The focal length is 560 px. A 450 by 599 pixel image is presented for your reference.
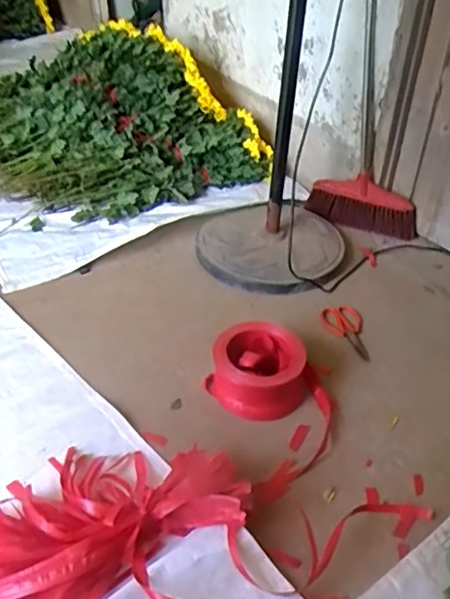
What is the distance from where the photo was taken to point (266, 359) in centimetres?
114.0

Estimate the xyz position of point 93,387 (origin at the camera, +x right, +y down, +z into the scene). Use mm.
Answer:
(-281, 189, 1213)

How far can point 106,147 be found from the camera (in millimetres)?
1791

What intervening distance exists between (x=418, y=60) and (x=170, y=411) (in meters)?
1.136

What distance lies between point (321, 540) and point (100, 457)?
0.429 meters

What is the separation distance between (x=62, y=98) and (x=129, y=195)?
1.267 feet

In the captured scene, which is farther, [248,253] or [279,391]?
[248,253]

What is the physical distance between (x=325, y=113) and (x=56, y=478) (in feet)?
4.230

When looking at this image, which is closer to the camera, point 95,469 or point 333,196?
point 95,469

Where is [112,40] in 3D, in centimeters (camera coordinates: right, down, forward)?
(-38.4, -88.8, 197.6)

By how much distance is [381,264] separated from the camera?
159.3 cm

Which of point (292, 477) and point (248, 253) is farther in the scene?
point (248, 253)

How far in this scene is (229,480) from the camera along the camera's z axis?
94.9 centimetres

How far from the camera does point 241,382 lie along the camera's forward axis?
44.30 inches

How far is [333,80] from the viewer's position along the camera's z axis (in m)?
1.642

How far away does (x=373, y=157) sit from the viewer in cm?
168.5

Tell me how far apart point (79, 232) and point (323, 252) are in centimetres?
70.0

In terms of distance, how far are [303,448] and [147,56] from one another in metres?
1.436

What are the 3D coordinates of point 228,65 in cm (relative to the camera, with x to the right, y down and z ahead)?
(1.6, -84.2, 205.6)

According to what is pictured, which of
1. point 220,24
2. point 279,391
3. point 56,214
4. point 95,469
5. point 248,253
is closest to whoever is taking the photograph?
point 95,469

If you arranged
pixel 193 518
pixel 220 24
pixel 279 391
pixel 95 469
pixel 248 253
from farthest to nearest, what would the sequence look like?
1. pixel 220 24
2. pixel 248 253
3. pixel 279 391
4. pixel 95 469
5. pixel 193 518

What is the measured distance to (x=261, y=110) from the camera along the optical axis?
6.539ft

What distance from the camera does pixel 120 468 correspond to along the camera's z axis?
1.034m
